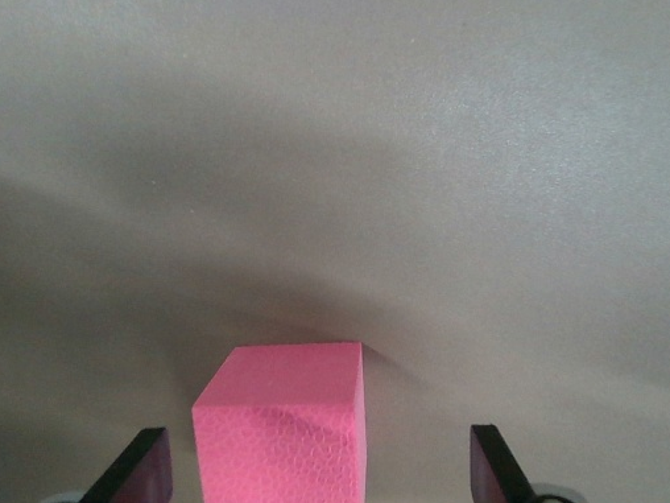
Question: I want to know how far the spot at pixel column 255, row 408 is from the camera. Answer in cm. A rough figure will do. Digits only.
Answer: 18

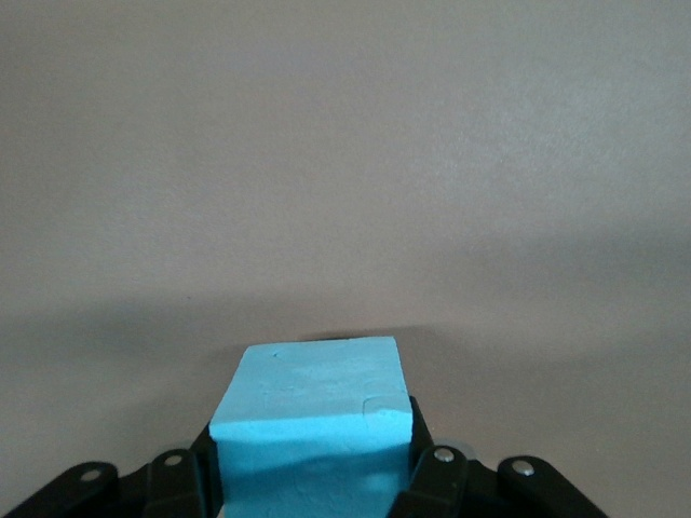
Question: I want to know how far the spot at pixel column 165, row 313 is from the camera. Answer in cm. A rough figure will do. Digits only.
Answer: 21

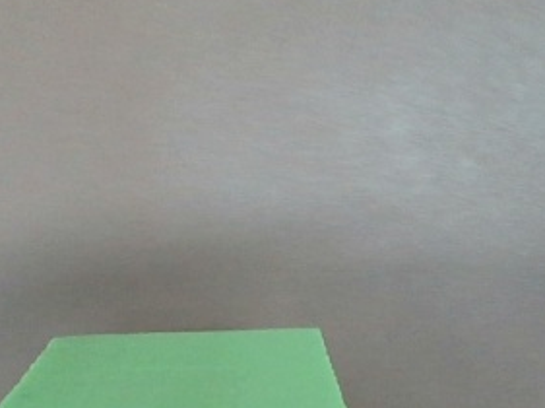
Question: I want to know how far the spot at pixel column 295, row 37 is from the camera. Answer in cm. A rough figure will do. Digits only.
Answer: 25

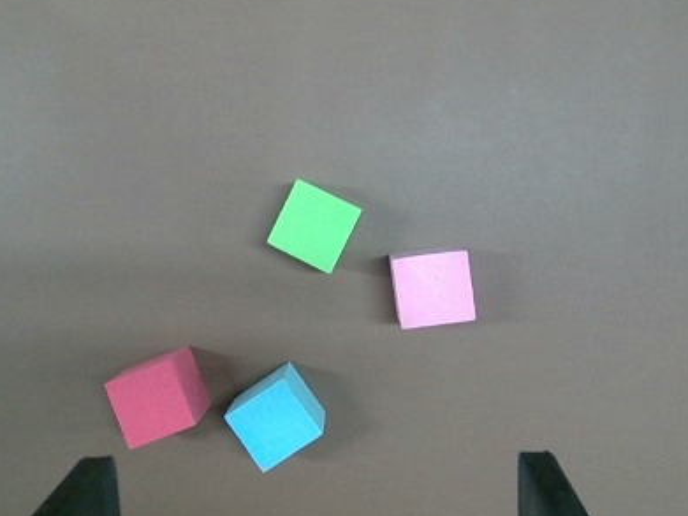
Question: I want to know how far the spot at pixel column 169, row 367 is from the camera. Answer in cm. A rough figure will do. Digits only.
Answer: 58

